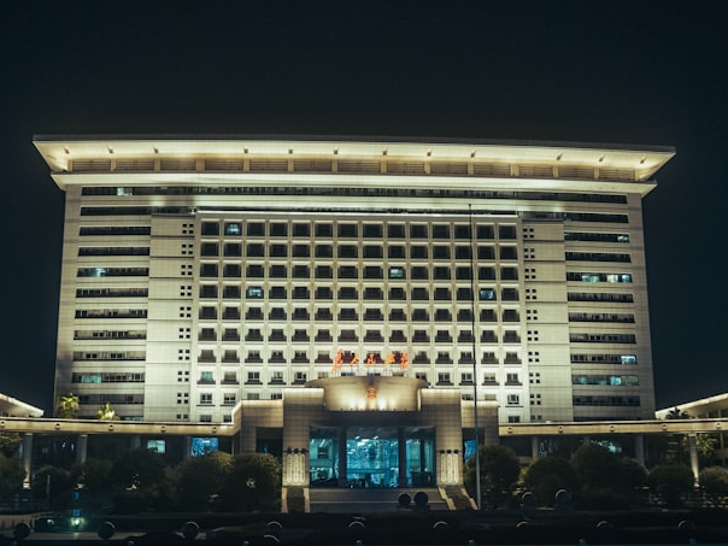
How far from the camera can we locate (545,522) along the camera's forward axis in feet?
168

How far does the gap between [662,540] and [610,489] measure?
124 ft

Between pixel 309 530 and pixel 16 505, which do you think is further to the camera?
pixel 16 505

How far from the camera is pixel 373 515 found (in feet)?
181

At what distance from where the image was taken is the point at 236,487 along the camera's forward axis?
68260 millimetres

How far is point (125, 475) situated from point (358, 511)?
68.8ft

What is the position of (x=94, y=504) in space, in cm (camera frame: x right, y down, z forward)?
(-2328, 2005, 7762)

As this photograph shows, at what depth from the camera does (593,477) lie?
7016 cm

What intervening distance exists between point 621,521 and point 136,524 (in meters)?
29.0

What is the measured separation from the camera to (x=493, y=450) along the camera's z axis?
3061 inches

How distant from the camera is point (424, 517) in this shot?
173ft

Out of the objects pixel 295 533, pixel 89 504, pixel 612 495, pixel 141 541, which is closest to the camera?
pixel 141 541

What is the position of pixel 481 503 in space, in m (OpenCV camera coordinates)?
(9.67, 19.00, 74.22)

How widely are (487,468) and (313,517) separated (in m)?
28.6

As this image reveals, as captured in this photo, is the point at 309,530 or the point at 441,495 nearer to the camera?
the point at 309,530

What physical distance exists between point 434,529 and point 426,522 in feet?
48.9

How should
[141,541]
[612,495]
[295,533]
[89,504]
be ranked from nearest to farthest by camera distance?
[141,541], [295,533], [612,495], [89,504]

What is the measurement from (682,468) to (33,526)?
5289cm

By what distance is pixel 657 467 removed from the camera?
78014 millimetres

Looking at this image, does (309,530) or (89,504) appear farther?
(89,504)

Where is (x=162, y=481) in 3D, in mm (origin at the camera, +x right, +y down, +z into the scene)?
(-17308, 17933, 77133)

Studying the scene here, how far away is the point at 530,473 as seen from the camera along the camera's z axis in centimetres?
7348

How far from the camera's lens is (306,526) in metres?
48.6
